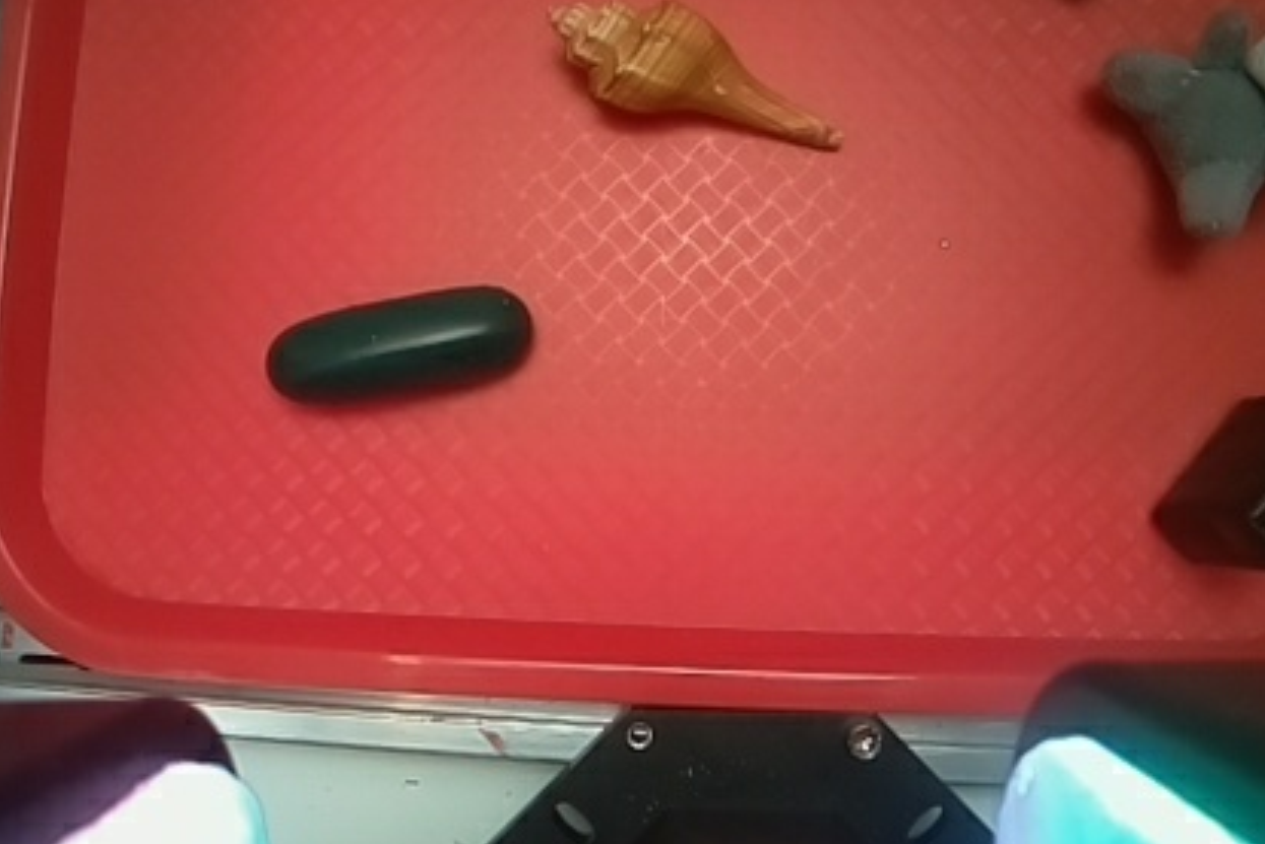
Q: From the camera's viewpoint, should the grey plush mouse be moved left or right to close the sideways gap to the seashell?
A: left
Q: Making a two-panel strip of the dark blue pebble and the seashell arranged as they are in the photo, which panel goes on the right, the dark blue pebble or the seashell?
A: the seashell
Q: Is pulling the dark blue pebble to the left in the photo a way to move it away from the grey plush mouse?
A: yes
